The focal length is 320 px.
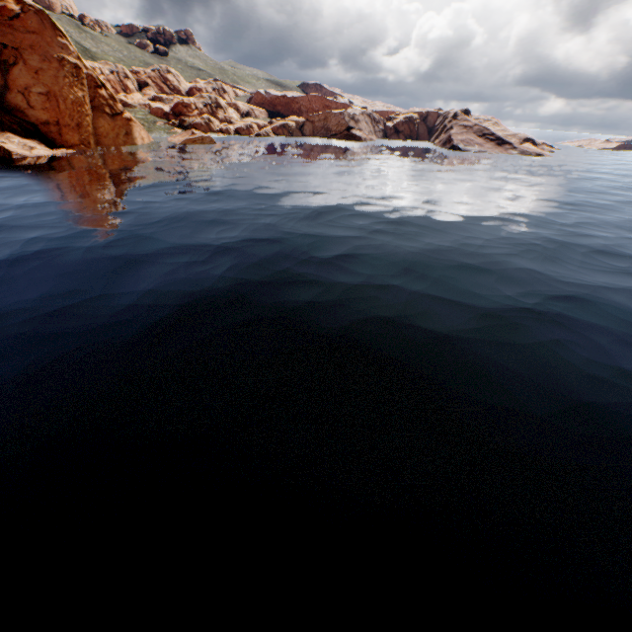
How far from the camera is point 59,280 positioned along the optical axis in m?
17.0

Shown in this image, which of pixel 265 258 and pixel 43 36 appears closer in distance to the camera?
pixel 265 258

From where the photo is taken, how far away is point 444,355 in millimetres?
13594

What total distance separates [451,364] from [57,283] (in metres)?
20.0

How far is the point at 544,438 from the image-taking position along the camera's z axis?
1034 cm

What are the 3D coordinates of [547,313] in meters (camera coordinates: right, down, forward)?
(12.50, -0.13, 17.06)

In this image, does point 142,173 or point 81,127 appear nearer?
point 142,173

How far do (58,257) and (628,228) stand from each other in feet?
163

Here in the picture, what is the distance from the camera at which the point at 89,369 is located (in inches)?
461

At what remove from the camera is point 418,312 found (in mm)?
16391

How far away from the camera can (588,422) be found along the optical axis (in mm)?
11016

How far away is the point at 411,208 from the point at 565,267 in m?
15.7

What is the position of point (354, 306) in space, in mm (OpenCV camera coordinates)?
(1983, -489, 16484)

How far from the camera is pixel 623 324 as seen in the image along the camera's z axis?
16.6 meters

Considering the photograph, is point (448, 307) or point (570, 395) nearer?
point (570, 395)

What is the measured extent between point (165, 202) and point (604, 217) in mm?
47259

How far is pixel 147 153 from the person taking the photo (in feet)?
180

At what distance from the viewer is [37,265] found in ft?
60.1

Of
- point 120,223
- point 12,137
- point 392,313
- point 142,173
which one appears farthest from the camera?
point 12,137

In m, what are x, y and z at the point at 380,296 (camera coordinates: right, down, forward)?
(3.59, -1.07, 17.55)

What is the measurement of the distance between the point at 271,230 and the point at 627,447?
23346mm

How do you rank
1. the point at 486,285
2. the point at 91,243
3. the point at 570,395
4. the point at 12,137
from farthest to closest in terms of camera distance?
1. the point at 12,137
2. the point at 91,243
3. the point at 486,285
4. the point at 570,395

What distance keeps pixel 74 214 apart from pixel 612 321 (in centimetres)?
3776
